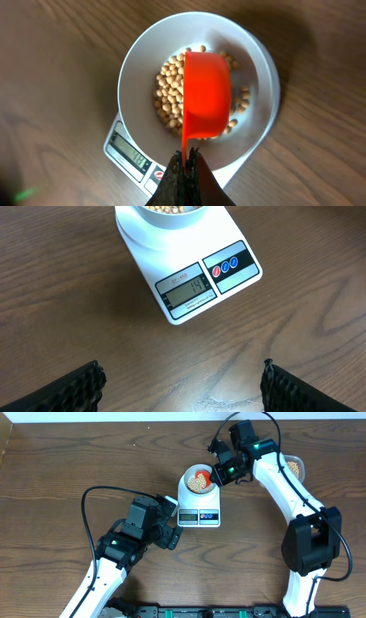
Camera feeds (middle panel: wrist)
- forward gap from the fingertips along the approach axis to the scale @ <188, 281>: 169 mm.
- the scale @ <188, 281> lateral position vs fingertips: 6 mm to the right.
